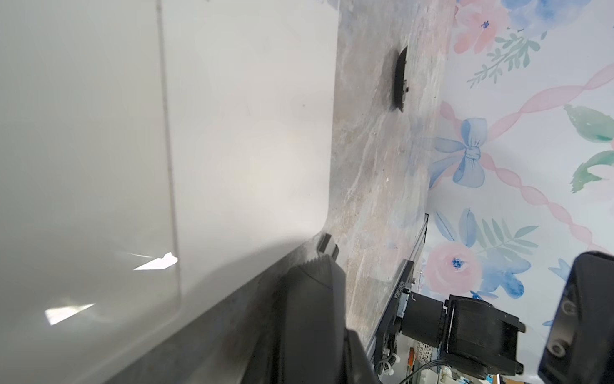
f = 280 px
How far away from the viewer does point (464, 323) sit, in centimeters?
37.9
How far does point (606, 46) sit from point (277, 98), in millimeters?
682
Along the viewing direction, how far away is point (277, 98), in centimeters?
9.6
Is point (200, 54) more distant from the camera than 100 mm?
No.
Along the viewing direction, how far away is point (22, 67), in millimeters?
42
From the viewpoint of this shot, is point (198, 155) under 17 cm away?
Yes.
